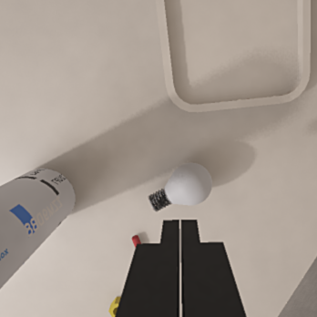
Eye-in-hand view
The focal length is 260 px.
Input: Where's the tray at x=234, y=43 relative to you, gripper frame, all three ways?
Output: The tray is 0.047 meters right, 0.127 meters up and 0.078 meters forward.
Input: Where's the bulb relative to you, gripper frame, all three ways?
Output: The bulb is 0.003 meters right, 0.010 meters up and 0.045 meters forward.
